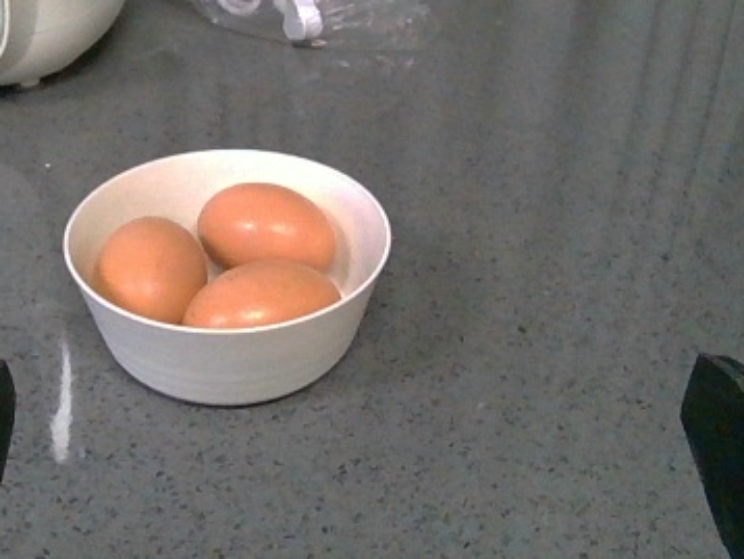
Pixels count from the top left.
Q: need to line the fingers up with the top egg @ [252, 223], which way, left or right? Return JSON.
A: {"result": "left"}
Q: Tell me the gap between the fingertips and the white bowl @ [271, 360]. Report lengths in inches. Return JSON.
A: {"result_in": 6.8}
